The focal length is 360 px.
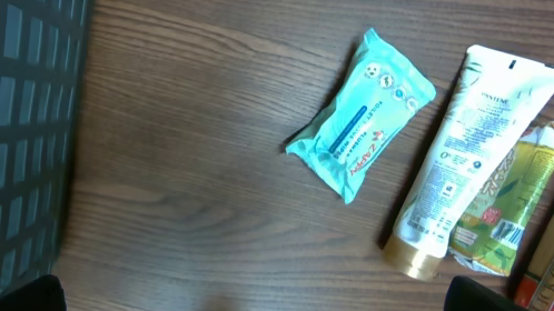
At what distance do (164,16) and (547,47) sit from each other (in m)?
0.353

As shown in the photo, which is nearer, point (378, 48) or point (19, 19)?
point (19, 19)

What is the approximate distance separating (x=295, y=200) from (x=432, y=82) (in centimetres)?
16.8

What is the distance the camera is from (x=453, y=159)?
1.057 feet

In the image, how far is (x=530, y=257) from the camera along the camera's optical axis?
0.377 meters

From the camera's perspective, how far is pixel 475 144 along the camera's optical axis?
320mm

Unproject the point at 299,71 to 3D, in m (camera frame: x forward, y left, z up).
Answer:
(0.337, -0.020, 0.077)

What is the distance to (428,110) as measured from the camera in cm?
35.2

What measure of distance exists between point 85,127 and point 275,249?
0.217 metres

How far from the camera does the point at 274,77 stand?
13.22 inches

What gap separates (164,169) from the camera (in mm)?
338

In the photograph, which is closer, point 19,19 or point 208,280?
point 19,19

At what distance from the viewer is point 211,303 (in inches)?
14.04

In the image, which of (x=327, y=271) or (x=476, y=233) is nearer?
(x=476, y=233)

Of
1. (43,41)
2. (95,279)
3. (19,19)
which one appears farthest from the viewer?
(95,279)

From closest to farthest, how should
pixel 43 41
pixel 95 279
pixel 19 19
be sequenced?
pixel 19 19, pixel 43 41, pixel 95 279

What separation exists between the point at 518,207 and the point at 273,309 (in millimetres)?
239

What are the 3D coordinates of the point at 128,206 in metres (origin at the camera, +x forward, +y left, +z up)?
(0.339, 0.144, -0.049)

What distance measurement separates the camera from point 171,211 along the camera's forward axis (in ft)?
1.125

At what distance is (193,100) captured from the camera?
1.090 feet

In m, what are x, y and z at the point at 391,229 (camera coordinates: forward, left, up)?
(0.363, -0.111, -0.073)

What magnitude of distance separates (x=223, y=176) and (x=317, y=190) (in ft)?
0.302

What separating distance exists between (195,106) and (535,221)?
1.155 feet
